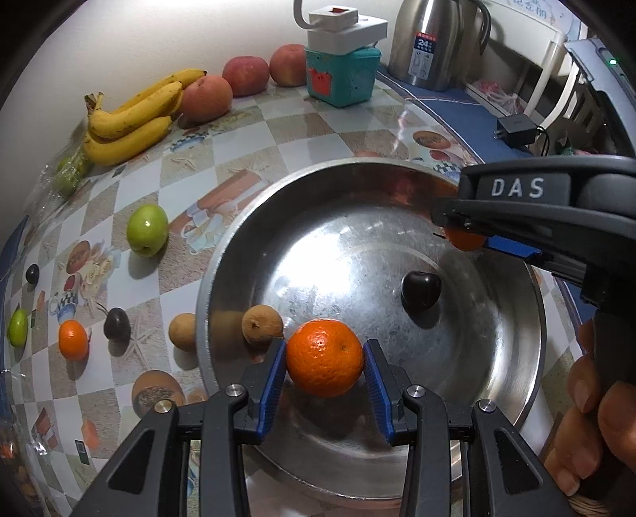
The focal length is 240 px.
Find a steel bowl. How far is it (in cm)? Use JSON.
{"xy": [529, 302], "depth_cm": 13.5}
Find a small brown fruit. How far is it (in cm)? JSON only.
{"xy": [261, 326], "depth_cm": 13.4}
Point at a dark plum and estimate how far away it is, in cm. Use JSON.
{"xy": [420, 290], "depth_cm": 14.6}
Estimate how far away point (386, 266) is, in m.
0.17
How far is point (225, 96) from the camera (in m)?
0.23
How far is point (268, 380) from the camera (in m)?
0.08
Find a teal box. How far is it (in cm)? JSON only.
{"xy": [342, 76], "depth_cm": 21.7}
